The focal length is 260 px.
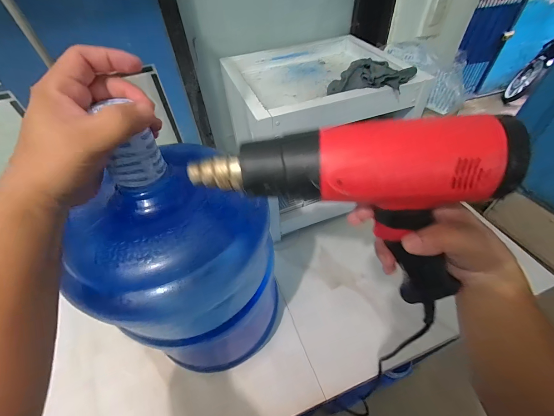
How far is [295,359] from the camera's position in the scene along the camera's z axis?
0.52 metres

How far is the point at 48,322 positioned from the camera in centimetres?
21.8

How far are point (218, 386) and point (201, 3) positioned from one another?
2.572ft

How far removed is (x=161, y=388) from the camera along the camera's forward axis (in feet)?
1.64

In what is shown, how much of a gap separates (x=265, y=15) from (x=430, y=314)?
680 millimetres

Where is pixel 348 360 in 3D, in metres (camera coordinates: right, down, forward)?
(0.141, 0.302, 0.512)

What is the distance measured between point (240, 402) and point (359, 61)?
2.223 feet

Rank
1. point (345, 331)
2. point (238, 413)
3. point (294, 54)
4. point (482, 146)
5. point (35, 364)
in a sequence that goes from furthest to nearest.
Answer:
1. point (294, 54)
2. point (345, 331)
3. point (238, 413)
4. point (35, 364)
5. point (482, 146)

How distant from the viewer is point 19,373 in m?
0.19

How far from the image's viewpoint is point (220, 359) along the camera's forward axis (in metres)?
0.45

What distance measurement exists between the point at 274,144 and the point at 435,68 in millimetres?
579

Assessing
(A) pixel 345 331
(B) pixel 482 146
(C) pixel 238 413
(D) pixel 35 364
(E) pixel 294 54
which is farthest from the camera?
(E) pixel 294 54

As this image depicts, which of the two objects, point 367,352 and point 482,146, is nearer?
point 482,146

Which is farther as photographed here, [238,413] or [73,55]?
[238,413]

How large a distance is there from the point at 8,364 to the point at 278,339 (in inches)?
17.62

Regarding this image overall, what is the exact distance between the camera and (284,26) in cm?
62.9

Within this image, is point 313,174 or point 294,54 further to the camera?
point 294,54

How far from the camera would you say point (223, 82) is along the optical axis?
2.166 feet

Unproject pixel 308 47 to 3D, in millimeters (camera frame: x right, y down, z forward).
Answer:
(80, -415, 666)

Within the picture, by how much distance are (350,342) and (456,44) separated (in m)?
0.81

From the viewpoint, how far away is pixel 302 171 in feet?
0.70

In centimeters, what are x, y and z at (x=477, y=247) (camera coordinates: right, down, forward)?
(17.4, 3.4, 22.4)

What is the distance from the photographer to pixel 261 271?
356mm
